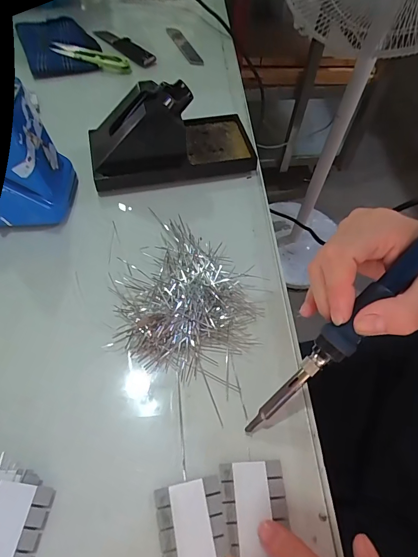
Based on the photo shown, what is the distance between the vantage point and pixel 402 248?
215mm

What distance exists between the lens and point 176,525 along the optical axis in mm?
207

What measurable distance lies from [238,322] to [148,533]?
0.15 meters

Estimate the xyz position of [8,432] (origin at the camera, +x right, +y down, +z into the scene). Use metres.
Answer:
(-0.130, 0.100, 0.232)

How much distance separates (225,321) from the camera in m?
0.28

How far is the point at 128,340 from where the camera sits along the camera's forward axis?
10.43 inches

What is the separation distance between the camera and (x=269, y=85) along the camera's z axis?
3.644 ft

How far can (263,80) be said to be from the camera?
42.47 inches

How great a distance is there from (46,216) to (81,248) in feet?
0.14

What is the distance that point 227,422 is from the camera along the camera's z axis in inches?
9.54

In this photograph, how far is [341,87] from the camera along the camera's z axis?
3.559 ft

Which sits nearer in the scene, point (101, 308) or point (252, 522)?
point (252, 522)

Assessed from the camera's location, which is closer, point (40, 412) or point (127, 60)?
point (40, 412)

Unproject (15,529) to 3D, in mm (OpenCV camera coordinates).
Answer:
(-108, 140, 200)

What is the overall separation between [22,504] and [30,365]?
0.09 metres

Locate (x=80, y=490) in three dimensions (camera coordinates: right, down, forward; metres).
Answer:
(-0.078, 0.129, 0.218)

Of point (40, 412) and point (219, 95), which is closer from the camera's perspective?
point (40, 412)

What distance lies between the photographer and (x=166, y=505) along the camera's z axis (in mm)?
212

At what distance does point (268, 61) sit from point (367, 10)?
47.1 centimetres

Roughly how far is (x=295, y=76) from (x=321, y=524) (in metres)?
1.16

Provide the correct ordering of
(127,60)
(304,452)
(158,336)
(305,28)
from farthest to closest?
(305,28) → (127,60) → (158,336) → (304,452)

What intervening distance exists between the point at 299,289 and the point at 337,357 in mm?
1008

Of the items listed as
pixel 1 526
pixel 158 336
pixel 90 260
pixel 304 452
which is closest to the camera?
pixel 1 526
